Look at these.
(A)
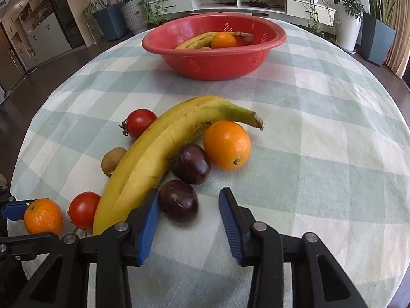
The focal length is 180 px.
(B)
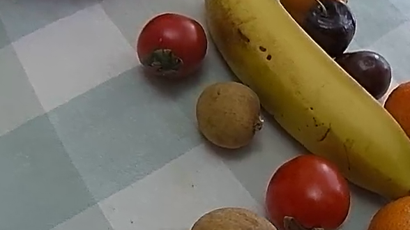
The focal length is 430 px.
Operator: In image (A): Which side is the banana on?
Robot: Left
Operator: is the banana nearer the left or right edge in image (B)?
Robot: Right
